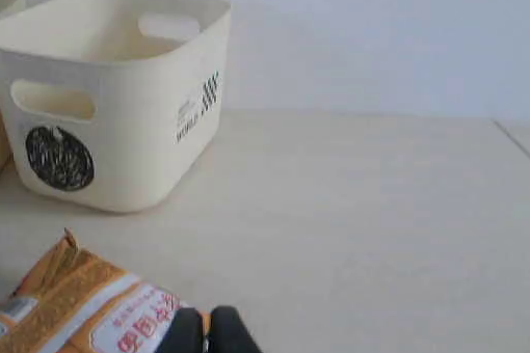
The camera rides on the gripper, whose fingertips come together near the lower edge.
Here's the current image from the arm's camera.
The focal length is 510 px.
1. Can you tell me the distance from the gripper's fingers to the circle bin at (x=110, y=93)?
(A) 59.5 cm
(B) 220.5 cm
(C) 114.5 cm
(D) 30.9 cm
D
